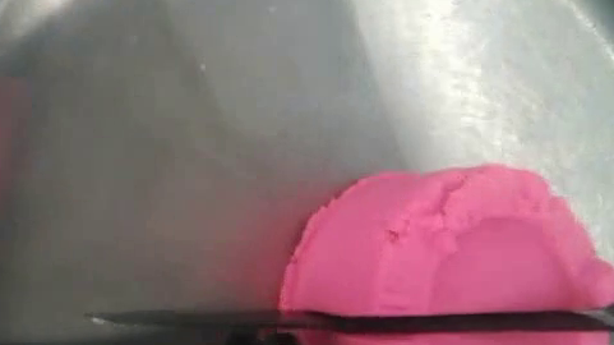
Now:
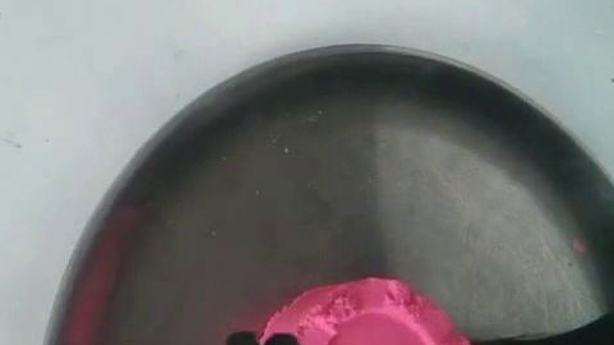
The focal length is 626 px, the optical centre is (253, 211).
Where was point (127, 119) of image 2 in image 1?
out of view
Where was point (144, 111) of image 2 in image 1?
out of view
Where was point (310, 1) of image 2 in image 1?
out of view
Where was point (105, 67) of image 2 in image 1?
out of view
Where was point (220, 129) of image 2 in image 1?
out of view
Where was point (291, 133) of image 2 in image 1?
out of view
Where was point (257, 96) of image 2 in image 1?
out of view
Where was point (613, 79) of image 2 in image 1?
out of view
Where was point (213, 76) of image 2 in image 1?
out of view
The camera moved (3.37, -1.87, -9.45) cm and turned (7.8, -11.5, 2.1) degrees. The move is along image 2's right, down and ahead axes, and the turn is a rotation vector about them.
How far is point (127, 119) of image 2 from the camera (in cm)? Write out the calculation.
Same point in image 1: out of view, so can't triangulate
Estimated depth ≈ 22.7 cm
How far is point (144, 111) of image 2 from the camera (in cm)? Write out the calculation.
Same point in image 1: out of view, so can't triangulate
Estimated depth ≈ 22.9 cm
